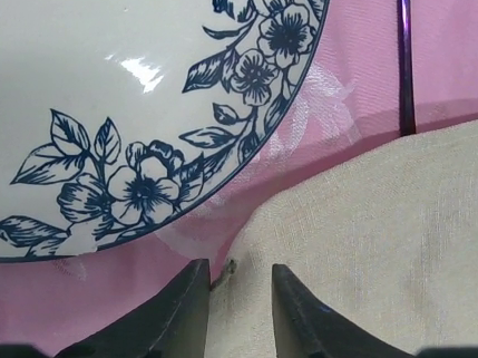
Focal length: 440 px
is it lined up with the floral plate at (x=29, y=81) within 2 inches or not
Reply YES or NO.
Answer: NO
does the gripper need to shift right to line up with the purple fork at (x=405, y=37)
Reply YES or NO.
Answer: YES
What's the forward offset of the floral plate at (x=29, y=81) from the fingertips along the tool axis? In inches, please. Digits only.
Answer: 2.0
